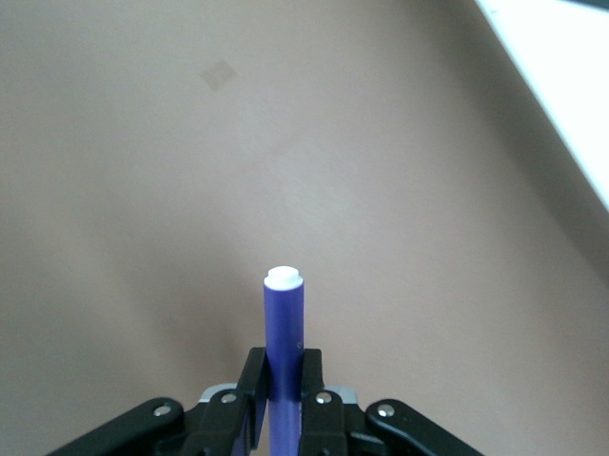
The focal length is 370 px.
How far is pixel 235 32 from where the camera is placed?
369 mm

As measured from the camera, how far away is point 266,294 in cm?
14.8

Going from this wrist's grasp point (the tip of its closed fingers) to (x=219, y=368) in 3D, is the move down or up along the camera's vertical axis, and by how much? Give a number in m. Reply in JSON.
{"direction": "down", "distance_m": 0.074}

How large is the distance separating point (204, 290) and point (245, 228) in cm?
7.4

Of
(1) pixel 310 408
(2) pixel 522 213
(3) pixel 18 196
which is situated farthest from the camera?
(2) pixel 522 213

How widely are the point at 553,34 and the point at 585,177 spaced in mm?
160

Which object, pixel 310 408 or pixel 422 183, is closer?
pixel 310 408

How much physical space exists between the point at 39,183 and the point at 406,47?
1.290ft

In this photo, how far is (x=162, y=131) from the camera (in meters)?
0.364

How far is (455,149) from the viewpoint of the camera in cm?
38.7

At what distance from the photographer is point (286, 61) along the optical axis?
0.373 meters

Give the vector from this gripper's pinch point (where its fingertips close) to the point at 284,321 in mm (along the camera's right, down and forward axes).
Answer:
(1, -26, -16)

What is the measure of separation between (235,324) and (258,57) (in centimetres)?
27.0

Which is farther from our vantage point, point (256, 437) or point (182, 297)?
point (182, 297)

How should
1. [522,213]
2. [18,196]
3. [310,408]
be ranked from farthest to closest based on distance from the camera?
[522,213] > [18,196] > [310,408]

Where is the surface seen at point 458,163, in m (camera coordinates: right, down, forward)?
(0.159, -0.072, 0.388)

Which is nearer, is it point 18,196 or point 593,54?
point 18,196

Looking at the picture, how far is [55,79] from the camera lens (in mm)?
356

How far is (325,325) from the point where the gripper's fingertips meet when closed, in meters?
0.217

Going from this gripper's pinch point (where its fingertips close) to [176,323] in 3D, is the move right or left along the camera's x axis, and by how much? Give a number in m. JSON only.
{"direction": "left", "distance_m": 0.120}

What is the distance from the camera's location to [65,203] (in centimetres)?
35.7

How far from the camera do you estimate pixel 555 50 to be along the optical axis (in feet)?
1.314

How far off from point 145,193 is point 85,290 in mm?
111

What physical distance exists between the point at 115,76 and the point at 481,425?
0.520 m

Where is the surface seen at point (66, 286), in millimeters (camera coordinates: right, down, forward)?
(-236, 53, 357)

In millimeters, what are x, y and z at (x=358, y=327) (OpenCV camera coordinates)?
(52, 98, 380)

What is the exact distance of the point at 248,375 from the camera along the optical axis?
137 mm
